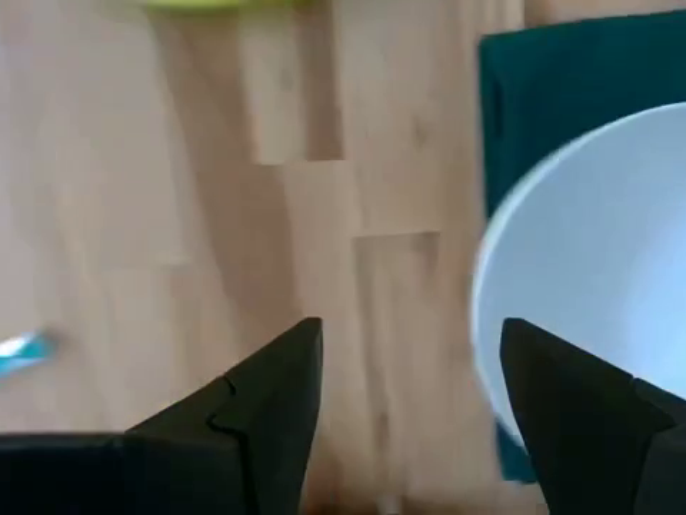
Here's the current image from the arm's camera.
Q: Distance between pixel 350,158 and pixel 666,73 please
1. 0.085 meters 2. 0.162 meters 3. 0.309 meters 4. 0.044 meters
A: 2. 0.162 meters
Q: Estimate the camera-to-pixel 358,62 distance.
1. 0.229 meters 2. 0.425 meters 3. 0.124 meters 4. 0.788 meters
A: 1. 0.229 meters
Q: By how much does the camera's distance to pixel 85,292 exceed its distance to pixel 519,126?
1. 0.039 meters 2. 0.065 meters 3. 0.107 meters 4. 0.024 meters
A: 1. 0.039 meters
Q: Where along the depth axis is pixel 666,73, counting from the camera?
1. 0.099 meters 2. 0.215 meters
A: 2. 0.215 meters
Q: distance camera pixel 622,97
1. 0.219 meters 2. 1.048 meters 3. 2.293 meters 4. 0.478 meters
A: 1. 0.219 meters
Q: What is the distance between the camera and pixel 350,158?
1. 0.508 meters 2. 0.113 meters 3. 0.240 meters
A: 3. 0.240 meters
